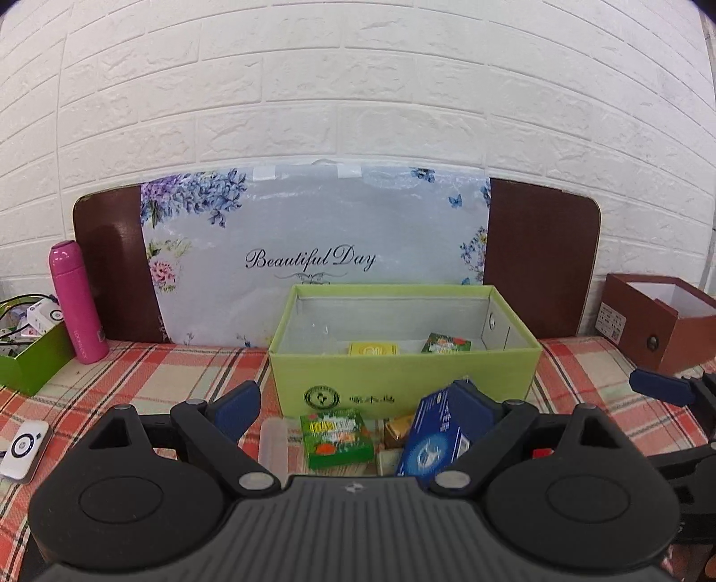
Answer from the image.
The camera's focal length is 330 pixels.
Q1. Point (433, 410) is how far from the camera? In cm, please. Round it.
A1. 27cm

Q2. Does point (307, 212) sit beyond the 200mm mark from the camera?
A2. Yes

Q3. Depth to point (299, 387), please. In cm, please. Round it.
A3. 32cm

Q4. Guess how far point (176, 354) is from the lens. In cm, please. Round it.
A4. 44cm

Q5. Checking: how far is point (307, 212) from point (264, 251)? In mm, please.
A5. 76mm

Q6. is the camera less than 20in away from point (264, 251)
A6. Yes

